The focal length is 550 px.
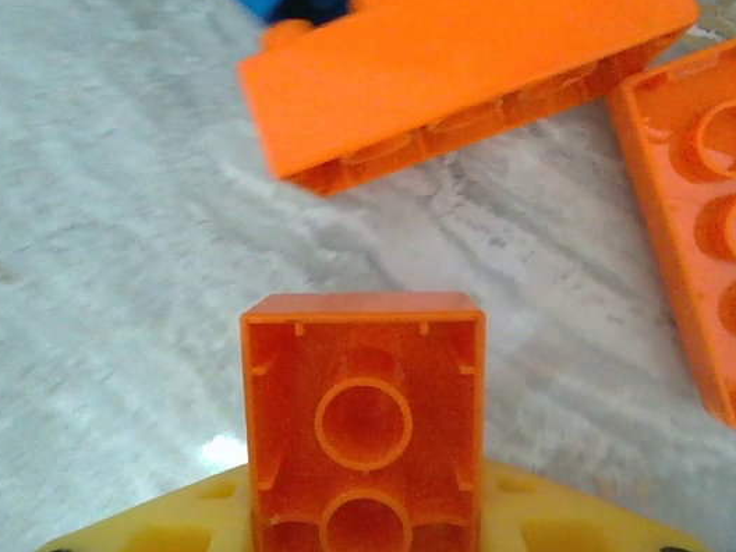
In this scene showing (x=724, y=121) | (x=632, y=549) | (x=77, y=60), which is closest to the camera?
(x=632, y=549)

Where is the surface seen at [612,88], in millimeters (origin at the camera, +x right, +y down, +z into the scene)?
(44, -33, 98)

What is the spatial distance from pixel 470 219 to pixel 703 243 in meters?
0.04

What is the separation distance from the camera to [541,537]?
0.07m

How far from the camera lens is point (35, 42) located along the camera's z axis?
0.394ft

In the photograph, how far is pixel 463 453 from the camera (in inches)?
2.90

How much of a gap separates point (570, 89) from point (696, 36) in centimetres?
2.8

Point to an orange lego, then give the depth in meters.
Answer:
(363, 438), 0.077 meters

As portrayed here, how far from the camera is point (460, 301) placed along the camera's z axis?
0.08m

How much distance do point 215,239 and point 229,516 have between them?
0.208 feet

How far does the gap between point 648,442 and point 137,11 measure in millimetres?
140

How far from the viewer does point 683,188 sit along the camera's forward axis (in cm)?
9.8

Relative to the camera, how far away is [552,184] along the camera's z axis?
0.11 m

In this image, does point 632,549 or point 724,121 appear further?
point 724,121

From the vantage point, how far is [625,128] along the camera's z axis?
3.85 inches

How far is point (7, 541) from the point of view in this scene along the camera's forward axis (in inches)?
5.10

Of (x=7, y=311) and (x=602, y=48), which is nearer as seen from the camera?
(x=602, y=48)

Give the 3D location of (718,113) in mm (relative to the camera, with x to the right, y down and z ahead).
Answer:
(61, -28, 95)
